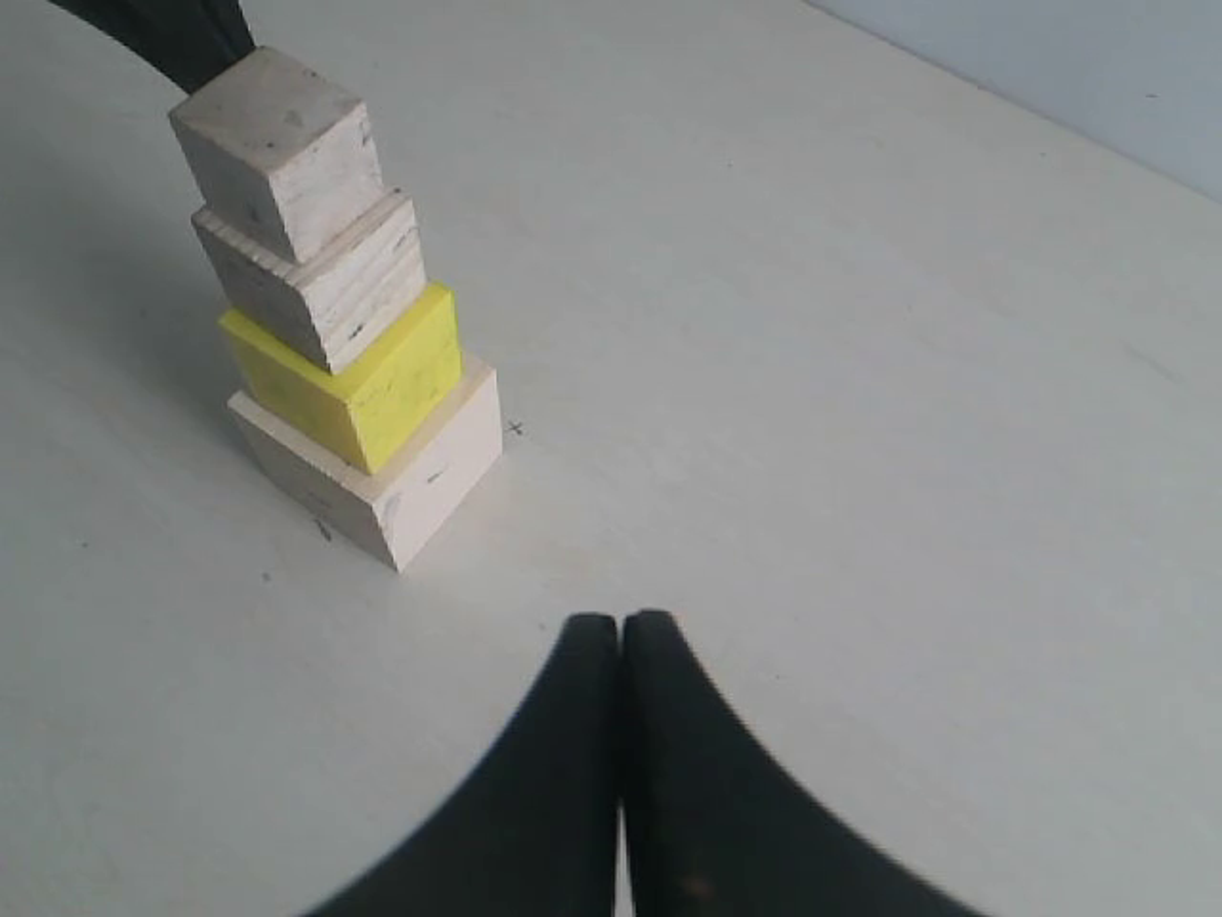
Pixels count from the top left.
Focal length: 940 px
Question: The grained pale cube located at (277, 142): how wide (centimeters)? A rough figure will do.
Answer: 6

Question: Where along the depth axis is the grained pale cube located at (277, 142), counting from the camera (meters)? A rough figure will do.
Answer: 0.27

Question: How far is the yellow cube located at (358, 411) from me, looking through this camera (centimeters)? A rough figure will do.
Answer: 34

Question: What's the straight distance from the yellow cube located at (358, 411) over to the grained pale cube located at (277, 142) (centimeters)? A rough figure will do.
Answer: 11

